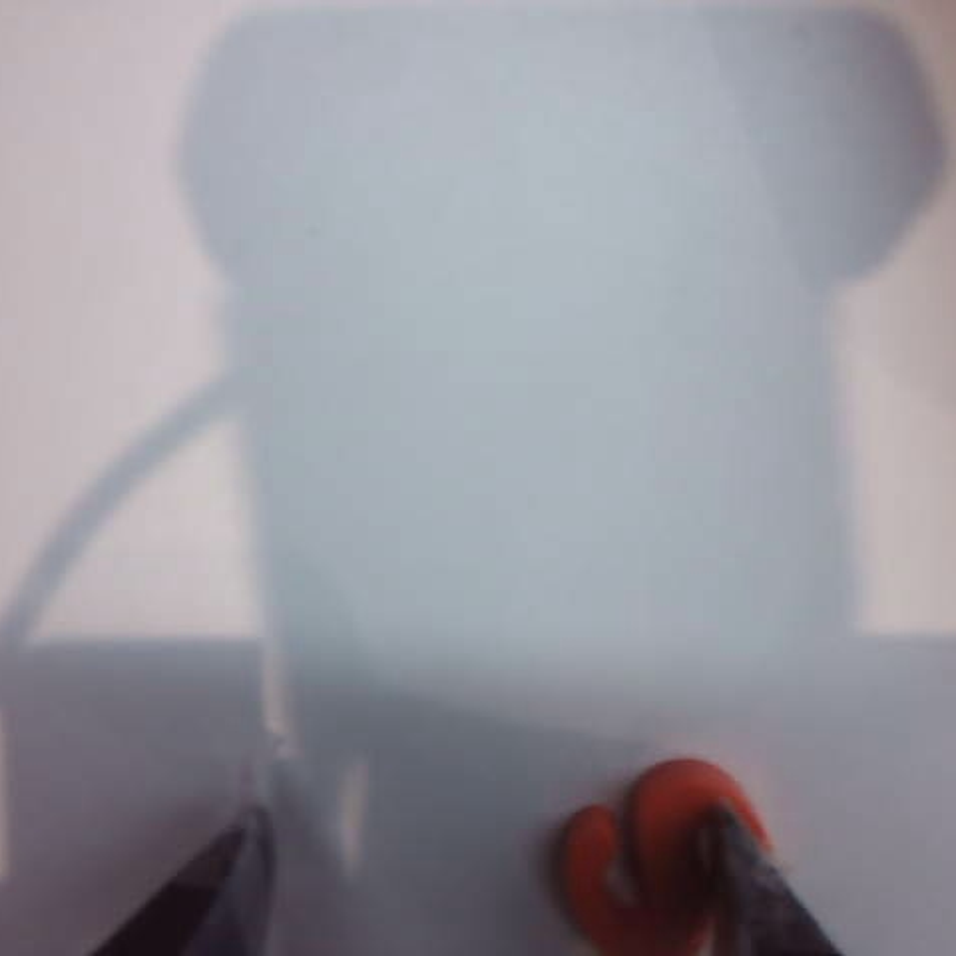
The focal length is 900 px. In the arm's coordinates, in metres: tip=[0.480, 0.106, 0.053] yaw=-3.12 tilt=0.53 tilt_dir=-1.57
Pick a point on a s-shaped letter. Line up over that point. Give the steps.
S-shaped letter: at (650, 863)
Going straight down, the gripper lands at: (496, 784)
Offset right in the picture ≈ 0.018 m
Offset up in the picture ≈ -0.007 m
Picture right, in the arm's axes = (cos(yaw), sin(yaw)) = (cos(-3.12), sin(-3.12)) = (-1.000, -0.022)
Picture up, in the arm's axes = (-sin(yaw), cos(yaw)) = (0.022, -1.000)
Move = offset right × picture right + offset up × picture up = 0.018 × (-1.000, -0.022) + (-0.007) × (0.022, -1.000) = (-0.018, 0.007) m
New position = tip + move = (0.480, 0.106) + (-0.018, 0.007) = (0.462, 0.113) m
Distance to move = √((-0.018)² + 0.007²) = 0.019 m
Lined up before moving (within 0.02 m)? 0.019 < 0.02, so yes
